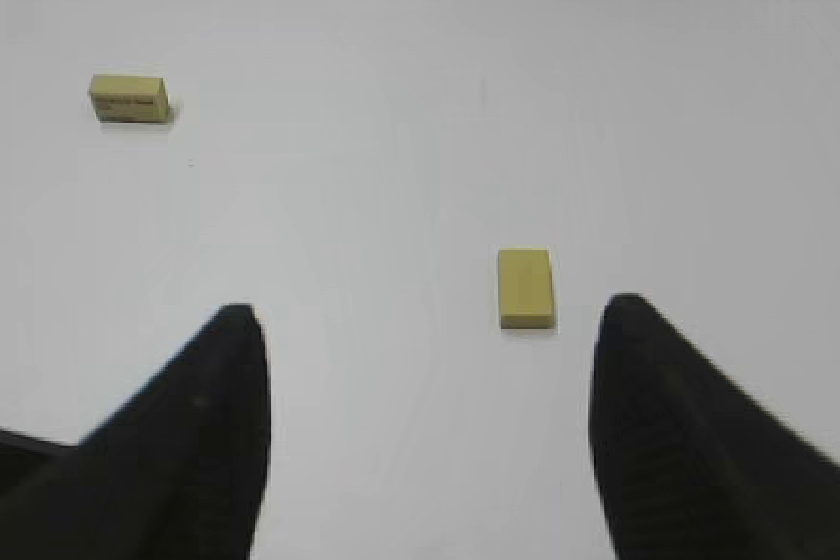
Depth-wise, along the approach, the eraser at (526, 280) lies in front of the fingers by 223 mm.
Relative to the jaws, the side-to-side position of the eraser at (526, 280) is 40 mm to the right.
